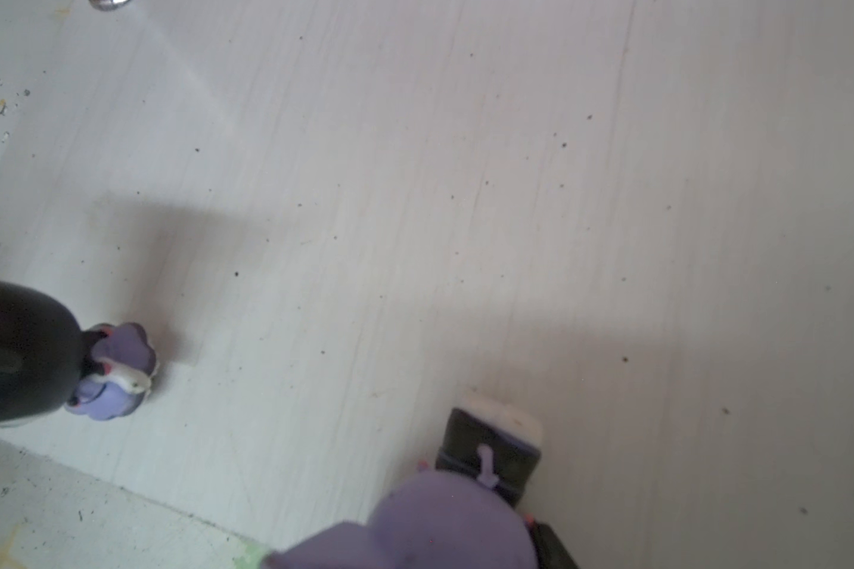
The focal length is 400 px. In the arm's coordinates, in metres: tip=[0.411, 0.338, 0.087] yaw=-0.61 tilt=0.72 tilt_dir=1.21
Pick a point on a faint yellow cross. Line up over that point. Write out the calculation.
Faint yellow cross: at (1, 557)
Going straight down, the gripper lands at: (437, 547)
Gap right in the image ≈ -0.240 m
Gap up in the image ≈ -0.036 m
Image right, in the arm's axes = (cos(yaw), sin(yaw)) = (cos(-0.61), sin(-0.61)) = (0.820, -0.573)
Image up, in the arm's axes = (-sin(yaw), cos(yaw)) = (0.573, 0.820)
Move = gap right × image right + gap up × image up = -0.240 × (0.820, -0.573) + (-0.036) × (0.573, 0.820) = (-0.217, 0.108) m
New position = tip + move = (0.411, 0.338) + (-0.217, 0.108) = (0.194, 0.446) m
Distance to move = √((-0.217)² + 0.108²) = 0.242 m
Lined up before moving (within 0.02 m)? 0.242 ≥ 0.02, so no
